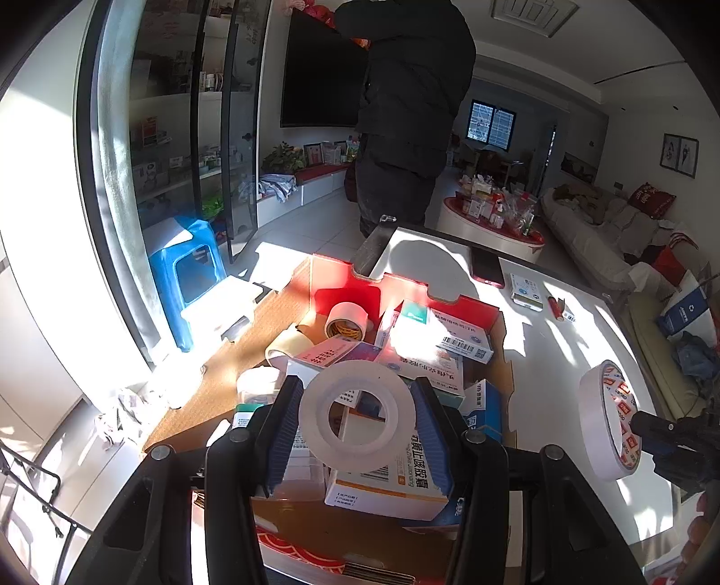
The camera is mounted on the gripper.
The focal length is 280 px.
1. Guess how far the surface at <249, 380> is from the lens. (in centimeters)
Roughly 22 cm.
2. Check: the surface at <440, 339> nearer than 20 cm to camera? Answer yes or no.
No.
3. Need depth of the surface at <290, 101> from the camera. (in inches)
Close to 64 in.
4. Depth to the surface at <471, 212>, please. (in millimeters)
It's 1432 mm away.
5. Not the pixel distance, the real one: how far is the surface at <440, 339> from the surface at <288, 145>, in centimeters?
approx 228 cm
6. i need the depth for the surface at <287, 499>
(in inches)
Depth: 8 in.
